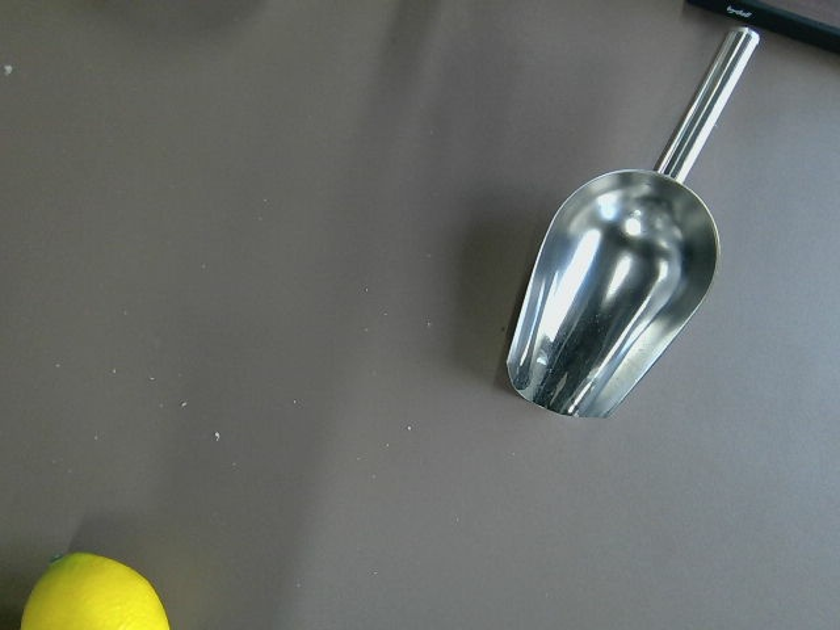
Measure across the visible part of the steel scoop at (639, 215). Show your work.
True size ≈ 8.3 cm
Edge pixels: (577, 190), (718, 247)
Size in pixels = √((718 − 577)² + (247 − 190)²) = 152 px
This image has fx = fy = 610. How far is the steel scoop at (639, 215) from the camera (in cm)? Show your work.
Depth = focal length × true size ÷ size in pixels = 610 × 8.3 ÷ 152 = 33.3 cm
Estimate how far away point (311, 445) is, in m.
0.362
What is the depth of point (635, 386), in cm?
37.3
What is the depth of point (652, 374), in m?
0.374
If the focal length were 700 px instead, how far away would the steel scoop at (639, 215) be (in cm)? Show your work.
Depth = focal length × true size ÷ size in pixels = 700 × 8.3 ÷ 152 = 38.2 cm
